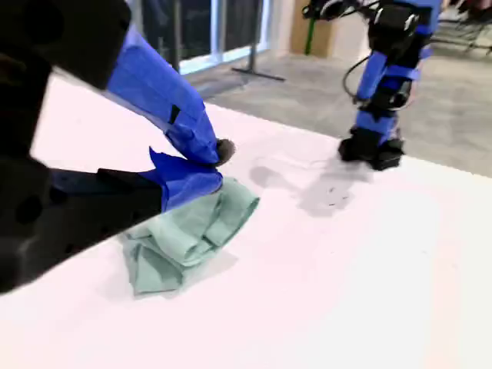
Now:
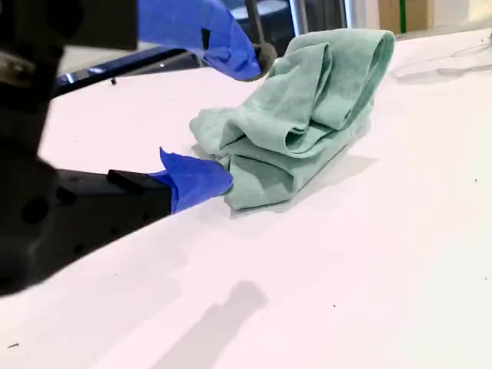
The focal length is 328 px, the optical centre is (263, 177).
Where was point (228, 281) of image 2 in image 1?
[161, 303]
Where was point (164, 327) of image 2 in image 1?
[119, 339]
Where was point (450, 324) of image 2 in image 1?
[282, 330]
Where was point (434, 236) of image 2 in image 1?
[289, 271]
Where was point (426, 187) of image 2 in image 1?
[293, 230]
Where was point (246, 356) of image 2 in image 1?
[174, 355]
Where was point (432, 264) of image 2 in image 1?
[283, 292]
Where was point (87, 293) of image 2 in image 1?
[51, 312]
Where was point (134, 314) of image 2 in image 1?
[95, 329]
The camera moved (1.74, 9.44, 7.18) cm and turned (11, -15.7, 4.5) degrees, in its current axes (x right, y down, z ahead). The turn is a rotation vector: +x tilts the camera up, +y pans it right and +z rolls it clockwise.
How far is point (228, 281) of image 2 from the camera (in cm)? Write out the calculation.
Match in image 1: (161, 303)
Lens distortion: too large to triangulate
Estimated depth: about 15.5 cm
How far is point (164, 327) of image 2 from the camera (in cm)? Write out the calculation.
Match in image 1: (119, 339)
Lens distortion: too large to triangulate
Estimated depth: about 13.9 cm
